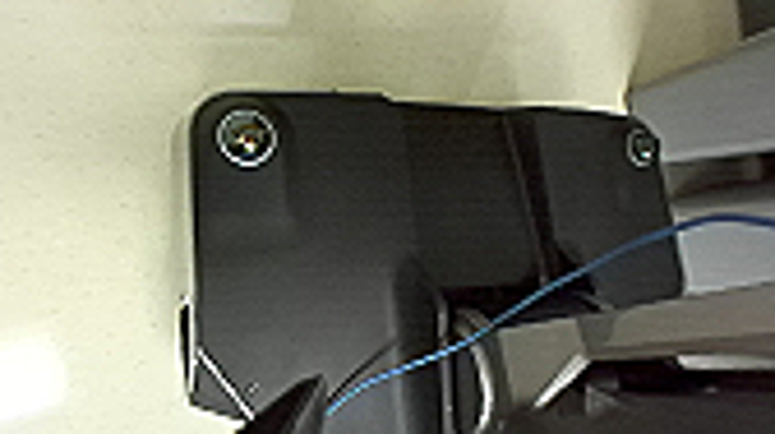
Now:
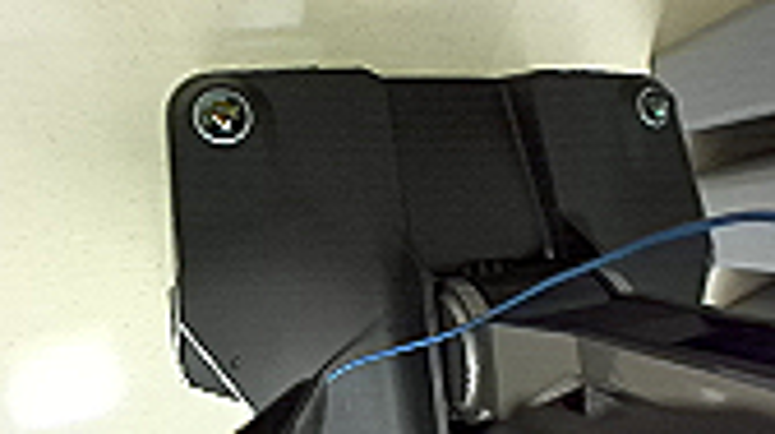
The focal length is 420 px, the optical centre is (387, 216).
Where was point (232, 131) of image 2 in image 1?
[255, 154]
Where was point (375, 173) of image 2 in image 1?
[391, 200]
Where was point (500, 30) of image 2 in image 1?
[493, 55]
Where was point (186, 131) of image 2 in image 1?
[210, 150]
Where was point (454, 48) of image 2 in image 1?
[450, 70]
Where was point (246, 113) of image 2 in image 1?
[271, 136]
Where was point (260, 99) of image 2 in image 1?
[283, 122]
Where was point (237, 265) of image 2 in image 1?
[255, 288]
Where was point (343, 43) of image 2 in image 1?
[344, 58]
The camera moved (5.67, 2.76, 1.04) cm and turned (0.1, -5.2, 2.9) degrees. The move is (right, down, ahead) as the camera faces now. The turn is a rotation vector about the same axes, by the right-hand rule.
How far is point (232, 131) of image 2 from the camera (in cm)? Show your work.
In image 1: (255, 154)
Lens distortion: small
With the camera's turn undone = (255, 154) rotated by (-0.1, 5.2, -2.9) degrees = (293, 162)
Parallax in x = 293 - 232 = 61 px
Pixels from centre = 293 - 387 = -94 px
Depth = (focal length × move right - pixels from centre × move ahead) / parallax = (420 × 5.67 - (-94) × 1.04) / 61 = (2381.4 - (-97.76)) / 61 = 2479.16 / 61 = 40.6 cm
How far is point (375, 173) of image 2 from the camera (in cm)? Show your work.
In image 1: (391, 200)
Lens distortion: small
With the camera's turn undone = (391, 200) rotated by (-0.1, 5.2, -2.9) degrees = (428, 200)
Parallax in x = 428 - 375 = 53 px
Pixels from centre = 428 - 387 = 41 px
Depth = (focal length × move right - pixels from centre × move ahead) / parallax = (420 × 5.67 - 41 × 1.04) / 53 = (2381.4 - 42.64) / 53 = 2338.76 / 53 = 44.1 cm
